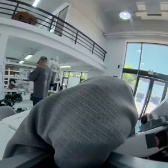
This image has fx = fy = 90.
depth of the person at (41, 78): 1.6 m
distance from camera to pixel (139, 92): 4.7 m
pixel (20, 91) depth estimate: 2.4 m
nearer of pixel (105, 44) and pixel (136, 39): pixel (136, 39)
pixel (21, 105) depth estimate: 2.7 m
measured depth of pixel (135, 41): 5.1 m
pixel (42, 96) camera range: 1.6 m
